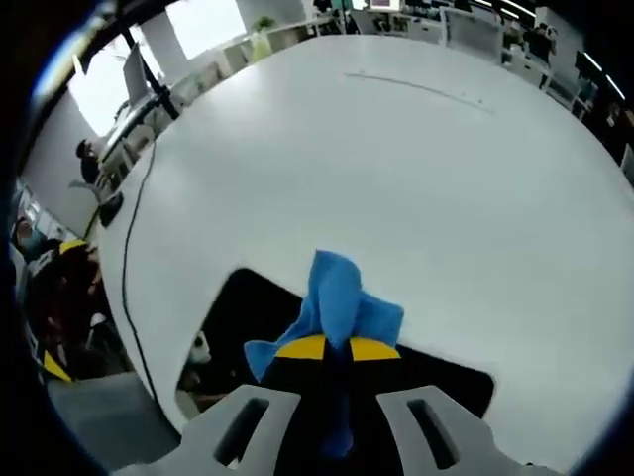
> Has the spot at pixel (378, 203) got more than 3 inches of space between it and the camera? Yes or no?
Yes
> Has the spot at pixel (384, 270) got more than 10 inches of space between it and the camera? Yes or no?
No
> Has the spot at pixel (183, 211) got more than 12 inches of space between it and the camera? Yes or no?
No
> Has the spot at pixel (387, 339) got more than 9 inches of space between it and the camera? Yes or no?
No
> Has the spot at pixel (307, 200) got more than 20 inches of space between it and the camera? Yes or no?
No
> Has the spot at pixel (367, 130) got more than 6 inches of space between it and the camera? Yes or no?
Yes
> Distance, the spot at pixel (387, 339) to the spot at pixel (307, 200) (inches)? Digits only.
5.1
